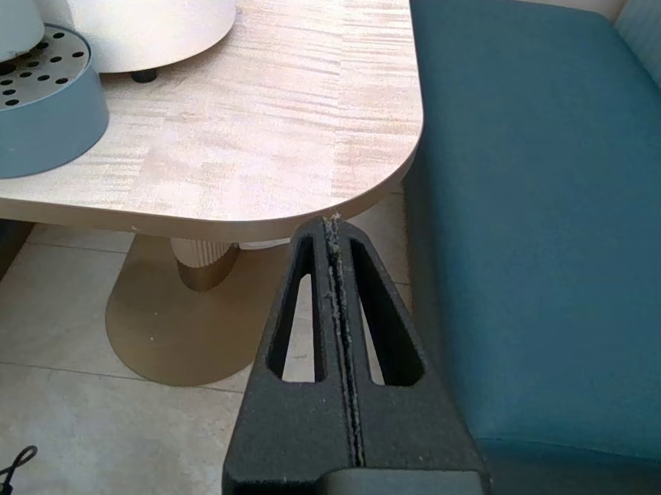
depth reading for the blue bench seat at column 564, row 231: 29 inches.
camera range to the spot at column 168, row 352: 41 inches.
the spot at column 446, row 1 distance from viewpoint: 49 inches.
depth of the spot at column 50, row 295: 41 inches.
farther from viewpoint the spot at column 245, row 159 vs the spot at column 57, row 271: The spot at column 57, row 271.
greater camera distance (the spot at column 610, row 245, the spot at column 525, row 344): The spot at column 610, row 245.
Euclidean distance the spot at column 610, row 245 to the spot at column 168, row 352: 33 inches.
